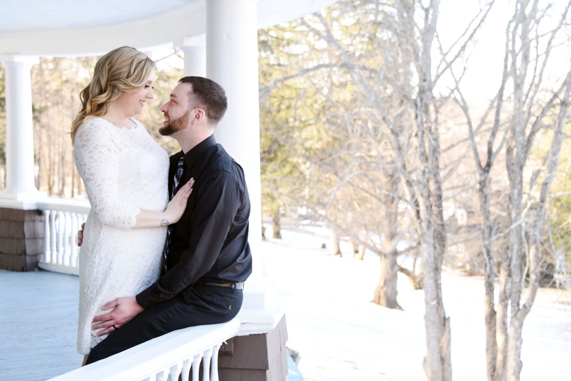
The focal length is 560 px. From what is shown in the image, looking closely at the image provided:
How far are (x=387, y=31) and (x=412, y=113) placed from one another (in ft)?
11.3

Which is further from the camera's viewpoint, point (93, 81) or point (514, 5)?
point (514, 5)

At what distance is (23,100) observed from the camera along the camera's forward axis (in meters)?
6.87

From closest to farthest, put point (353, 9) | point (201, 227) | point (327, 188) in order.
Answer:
point (201, 227) < point (353, 9) < point (327, 188)

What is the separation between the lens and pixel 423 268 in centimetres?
1062

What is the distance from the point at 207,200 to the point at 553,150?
912 centimetres

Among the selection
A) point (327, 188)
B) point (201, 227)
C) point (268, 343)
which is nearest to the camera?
point (201, 227)

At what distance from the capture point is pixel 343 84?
1588 centimetres

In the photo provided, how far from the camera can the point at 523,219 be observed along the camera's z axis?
929cm

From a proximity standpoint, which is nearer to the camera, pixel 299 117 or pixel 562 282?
pixel 562 282

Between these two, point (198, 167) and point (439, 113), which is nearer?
point (198, 167)

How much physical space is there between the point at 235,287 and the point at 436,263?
29.7ft

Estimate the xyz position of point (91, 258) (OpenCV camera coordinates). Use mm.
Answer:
(-686, 242, 1992)

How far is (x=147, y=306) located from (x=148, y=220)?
31 cm

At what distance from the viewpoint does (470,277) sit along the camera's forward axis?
20.5 meters

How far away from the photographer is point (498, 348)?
10016mm

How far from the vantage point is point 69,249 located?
24.8 ft

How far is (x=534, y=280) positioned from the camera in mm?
9875

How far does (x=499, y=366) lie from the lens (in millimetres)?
9953

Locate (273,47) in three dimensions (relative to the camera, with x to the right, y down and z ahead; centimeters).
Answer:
(-36, -444, 1750)

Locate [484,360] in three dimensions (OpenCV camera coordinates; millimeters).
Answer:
(4550, 3875, 12891)

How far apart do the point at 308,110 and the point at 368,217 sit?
3.93 meters

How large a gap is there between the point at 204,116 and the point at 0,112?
1932 centimetres
